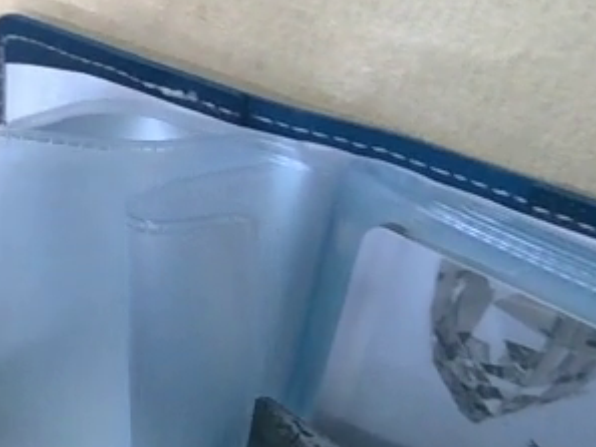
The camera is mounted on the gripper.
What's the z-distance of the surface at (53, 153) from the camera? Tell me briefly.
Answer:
Close to 5 inches.
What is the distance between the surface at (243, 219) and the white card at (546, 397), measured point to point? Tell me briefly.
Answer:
About 2 inches, straight-line.
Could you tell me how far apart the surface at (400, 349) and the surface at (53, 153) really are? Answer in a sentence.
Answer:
It comes to 2 inches.
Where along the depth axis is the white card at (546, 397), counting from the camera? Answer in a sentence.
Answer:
I'd say 5 inches.
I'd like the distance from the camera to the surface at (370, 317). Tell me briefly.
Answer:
5 inches from the camera.
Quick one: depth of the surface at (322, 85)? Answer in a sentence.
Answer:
The camera is 6 inches from the surface at (322, 85).
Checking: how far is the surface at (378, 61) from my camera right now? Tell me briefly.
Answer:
Approximately 5 inches.
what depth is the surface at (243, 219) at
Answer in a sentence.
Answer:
I'd say 5 inches.
